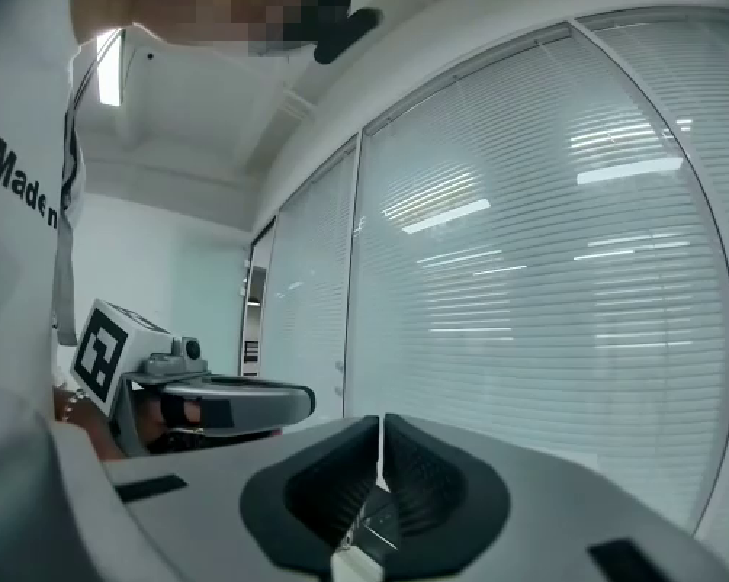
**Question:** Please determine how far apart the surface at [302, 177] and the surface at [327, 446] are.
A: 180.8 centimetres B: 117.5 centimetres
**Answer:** A

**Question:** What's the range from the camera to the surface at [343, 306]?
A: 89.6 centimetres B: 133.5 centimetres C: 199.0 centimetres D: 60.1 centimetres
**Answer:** A

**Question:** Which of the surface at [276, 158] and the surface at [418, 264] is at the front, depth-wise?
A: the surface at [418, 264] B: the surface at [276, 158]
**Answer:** A

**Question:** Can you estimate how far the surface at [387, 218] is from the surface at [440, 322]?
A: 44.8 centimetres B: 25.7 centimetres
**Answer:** A

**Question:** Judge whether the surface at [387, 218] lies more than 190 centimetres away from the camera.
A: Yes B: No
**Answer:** B

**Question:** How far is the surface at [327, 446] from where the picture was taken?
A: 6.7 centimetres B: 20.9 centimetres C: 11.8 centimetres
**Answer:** A

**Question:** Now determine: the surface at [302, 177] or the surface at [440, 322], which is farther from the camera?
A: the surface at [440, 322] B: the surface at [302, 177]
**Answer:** B

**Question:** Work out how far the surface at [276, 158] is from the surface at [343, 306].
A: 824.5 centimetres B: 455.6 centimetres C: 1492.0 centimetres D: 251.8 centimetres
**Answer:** D

